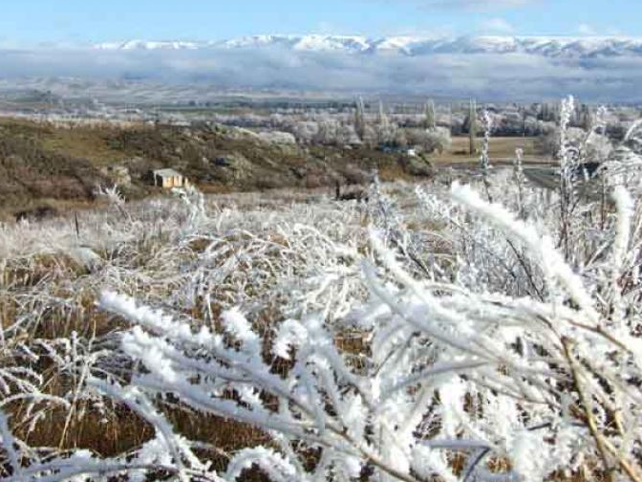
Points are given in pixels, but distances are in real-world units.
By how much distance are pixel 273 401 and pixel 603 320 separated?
6.88 ft

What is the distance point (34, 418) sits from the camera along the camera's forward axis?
2528 mm

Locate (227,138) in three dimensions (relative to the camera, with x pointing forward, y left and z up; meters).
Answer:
(50.44, 5.94, 6.55)

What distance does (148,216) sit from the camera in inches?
644

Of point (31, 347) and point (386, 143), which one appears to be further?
point (386, 143)

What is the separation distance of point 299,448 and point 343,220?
569cm

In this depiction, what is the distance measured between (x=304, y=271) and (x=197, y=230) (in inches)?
98.4

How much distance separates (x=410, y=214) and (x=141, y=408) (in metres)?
8.17

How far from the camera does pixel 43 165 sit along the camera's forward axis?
127 feet

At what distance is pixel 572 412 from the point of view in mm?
1221

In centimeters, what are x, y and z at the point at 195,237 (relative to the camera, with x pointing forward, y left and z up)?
(441, 70, 2)

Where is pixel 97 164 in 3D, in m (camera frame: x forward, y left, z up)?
(40.86, 11.51, 3.97)

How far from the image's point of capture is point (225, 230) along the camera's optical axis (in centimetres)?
770

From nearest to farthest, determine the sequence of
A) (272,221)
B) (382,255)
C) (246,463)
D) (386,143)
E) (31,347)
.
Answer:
(382,255), (246,463), (31,347), (272,221), (386,143)

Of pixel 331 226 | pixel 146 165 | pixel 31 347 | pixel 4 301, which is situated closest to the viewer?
pixel 31 347

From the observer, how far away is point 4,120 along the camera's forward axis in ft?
151

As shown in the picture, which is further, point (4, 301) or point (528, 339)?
point (4, 301)

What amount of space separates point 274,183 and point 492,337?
43.3 metres

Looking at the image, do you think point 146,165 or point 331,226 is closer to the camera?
point 331,226

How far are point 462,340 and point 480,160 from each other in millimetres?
2908

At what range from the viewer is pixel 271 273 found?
5.01 meters

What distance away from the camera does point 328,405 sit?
2309mm

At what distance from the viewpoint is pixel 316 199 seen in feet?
82.6
